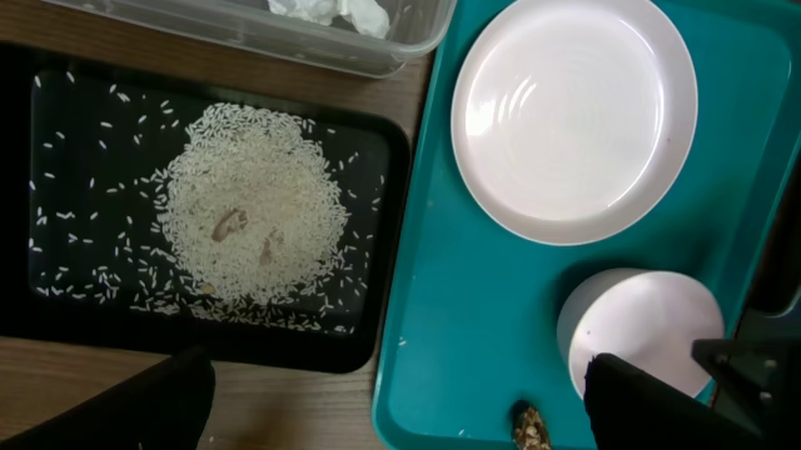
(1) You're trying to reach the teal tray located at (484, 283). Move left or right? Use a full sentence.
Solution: To reach the teal tray located at (484, 283), the hand has to go right.
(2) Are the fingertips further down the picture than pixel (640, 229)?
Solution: Yes.
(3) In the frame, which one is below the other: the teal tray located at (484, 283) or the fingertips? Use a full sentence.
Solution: The fingertips appear below the teal tray located at (484, 283) in the frame.
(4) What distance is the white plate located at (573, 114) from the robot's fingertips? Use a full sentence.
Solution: The distance from the fingertips to the white plate located at (573, 114) is 27.7 cm.
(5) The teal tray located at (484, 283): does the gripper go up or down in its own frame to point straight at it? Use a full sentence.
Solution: In the gripper's frame, pointing straight at the teal tray located at (484, 283) requires the gripper to move down.
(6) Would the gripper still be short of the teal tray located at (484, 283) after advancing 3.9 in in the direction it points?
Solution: yes
